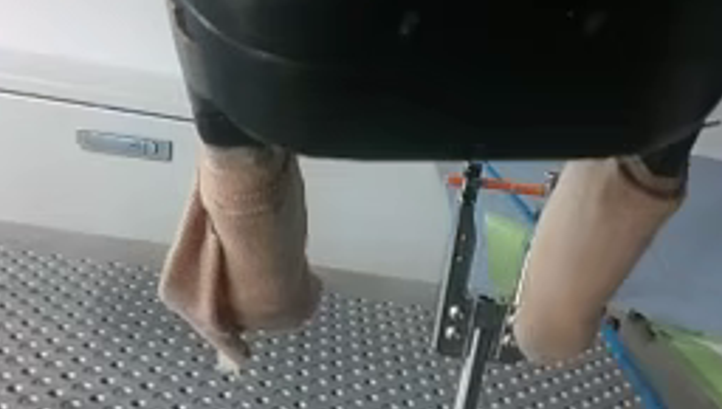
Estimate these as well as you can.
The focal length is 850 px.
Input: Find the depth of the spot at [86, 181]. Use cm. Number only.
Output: 105.1
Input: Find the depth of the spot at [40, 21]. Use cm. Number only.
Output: 123.5
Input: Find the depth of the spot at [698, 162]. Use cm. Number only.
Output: 115.6
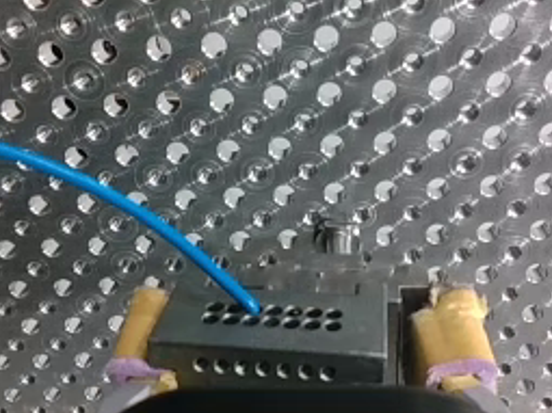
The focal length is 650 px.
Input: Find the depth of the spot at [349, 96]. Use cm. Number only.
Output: 23.9
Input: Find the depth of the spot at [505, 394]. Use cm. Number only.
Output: 29.5
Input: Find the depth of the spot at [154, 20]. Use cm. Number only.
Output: 23.2
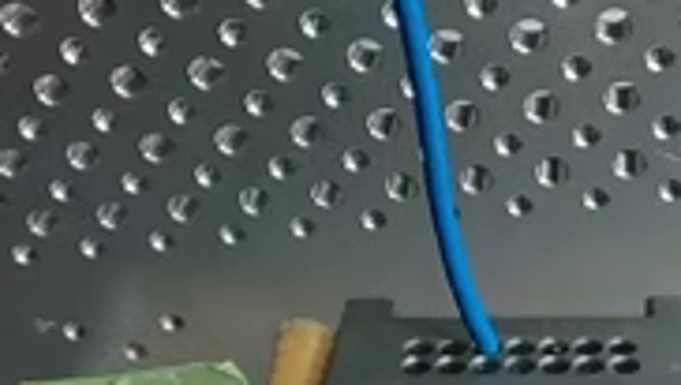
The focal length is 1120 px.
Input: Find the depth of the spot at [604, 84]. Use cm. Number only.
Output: 26.6
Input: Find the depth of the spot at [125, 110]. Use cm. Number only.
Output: 29.3
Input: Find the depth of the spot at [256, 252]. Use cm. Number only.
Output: 31.6
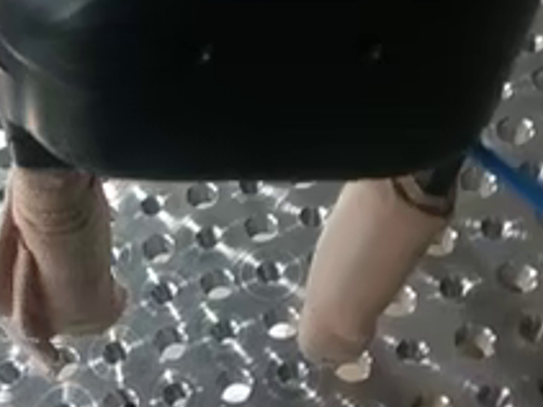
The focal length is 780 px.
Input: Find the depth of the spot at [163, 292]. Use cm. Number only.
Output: 20.2
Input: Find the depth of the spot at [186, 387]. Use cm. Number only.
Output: 18.7
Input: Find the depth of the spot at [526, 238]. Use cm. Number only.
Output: 20.3
